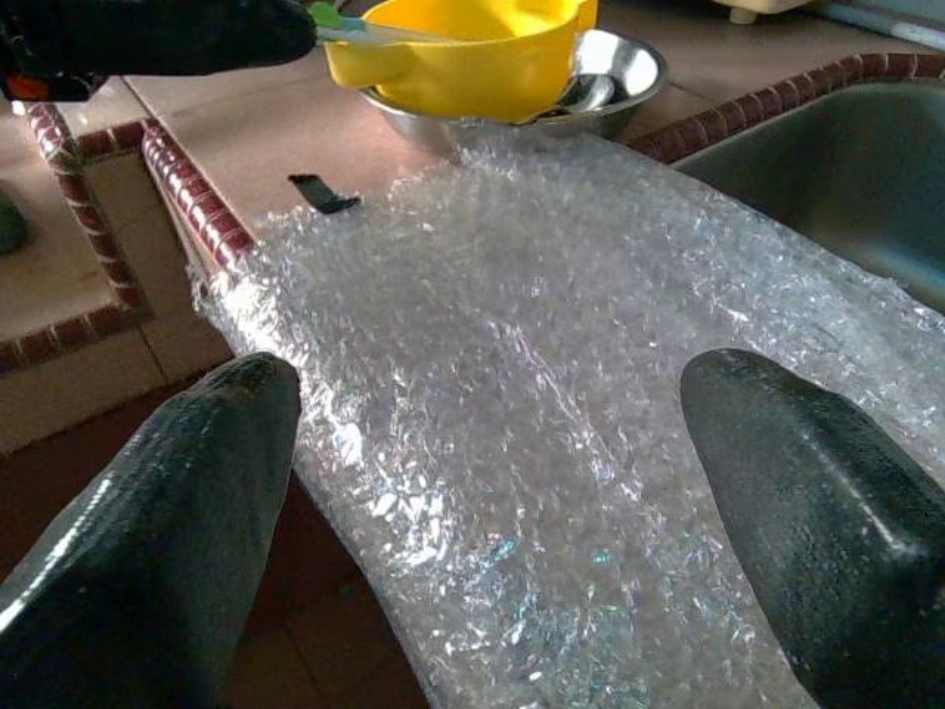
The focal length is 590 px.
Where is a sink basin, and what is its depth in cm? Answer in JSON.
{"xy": [845, 169], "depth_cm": 45.7}
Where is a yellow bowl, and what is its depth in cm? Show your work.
Pixel: (504, 74)
Endpoints: (328, 61), (570, 61)
Size in pixels = 570 - 328 = 242 px
Physical size ~ 11.7 cm
Depth = focal length * physical size / size in pixels = 590 * 11.7 / 242 = 28.5 cm
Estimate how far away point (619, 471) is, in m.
0.152
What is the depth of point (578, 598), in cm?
13.2
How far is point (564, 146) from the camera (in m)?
0.281
